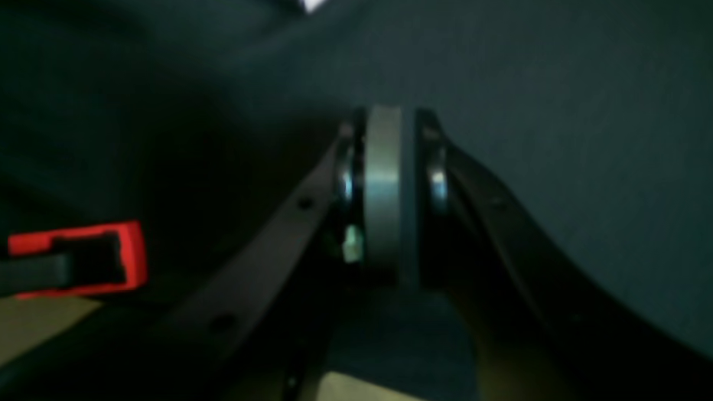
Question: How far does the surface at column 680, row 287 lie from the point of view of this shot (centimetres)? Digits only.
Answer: 15.8

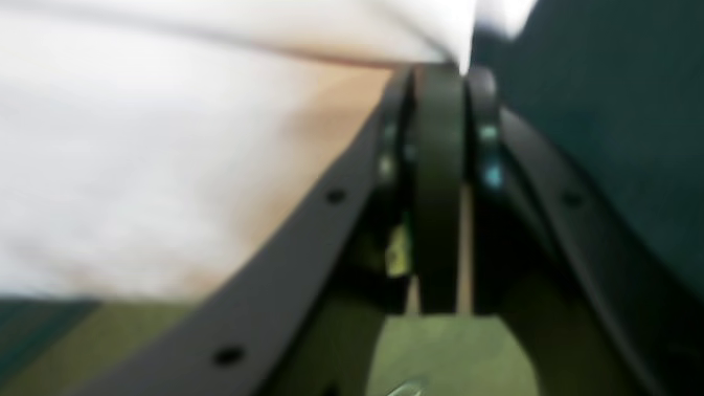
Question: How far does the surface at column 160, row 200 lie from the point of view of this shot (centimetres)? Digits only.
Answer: 16.6

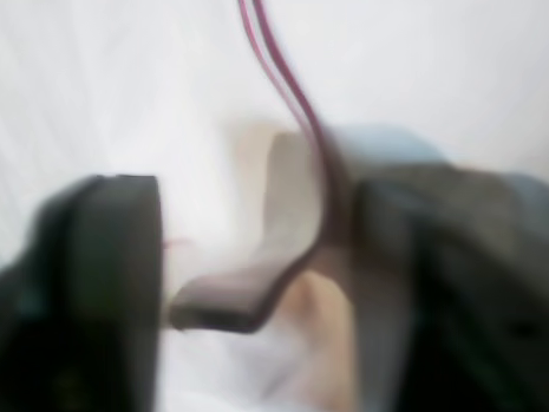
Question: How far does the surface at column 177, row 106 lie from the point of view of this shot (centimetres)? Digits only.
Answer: 15.5

